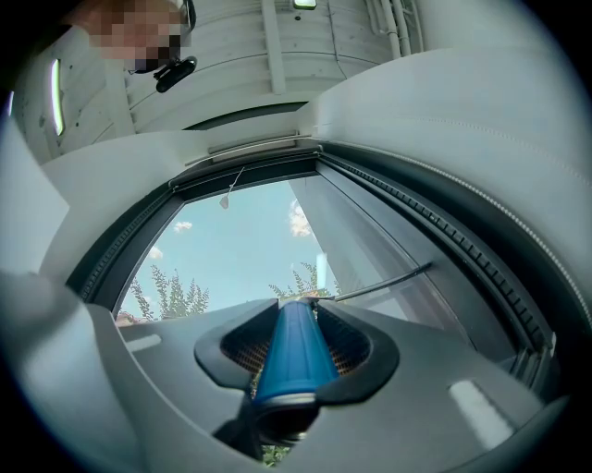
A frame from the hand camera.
- the spot at (402, 177) camera range: 9 inches.
- the spot at (304, 166) depth from viewpoint: 23 inches.
- the spot at (181, 151) distance to camera: 23 inches.
- the spot at (340, 162) depth estimate: 15 inches.
- the spot at (325, 159) distance from lens: 19 inches.
- the spot at (210, 115) depth: 34 inches.
